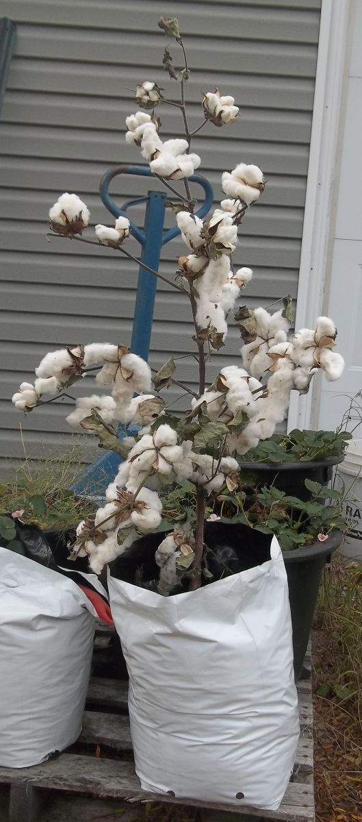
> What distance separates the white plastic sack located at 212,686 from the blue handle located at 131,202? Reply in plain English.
Roughly 1.19 meters in a straight line.
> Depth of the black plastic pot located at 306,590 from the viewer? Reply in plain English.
I'd estimate 2.03 meters.
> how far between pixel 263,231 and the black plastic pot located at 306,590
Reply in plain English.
1.17 meters
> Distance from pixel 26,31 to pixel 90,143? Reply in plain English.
~0.34 meters
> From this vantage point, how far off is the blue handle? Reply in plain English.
Its depth is about 2.33 meters.
